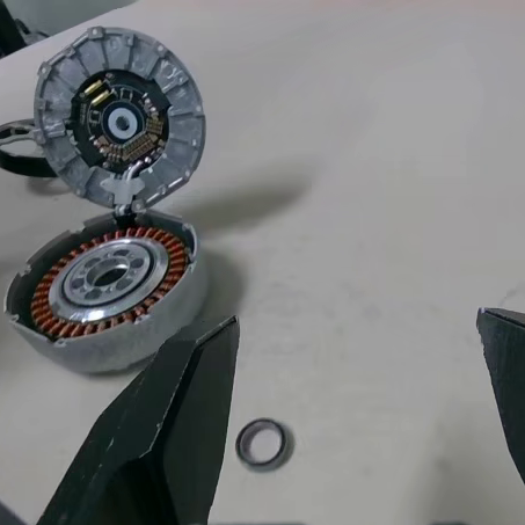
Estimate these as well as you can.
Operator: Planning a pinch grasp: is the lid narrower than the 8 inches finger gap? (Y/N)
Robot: Y
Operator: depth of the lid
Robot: 9.5 inches
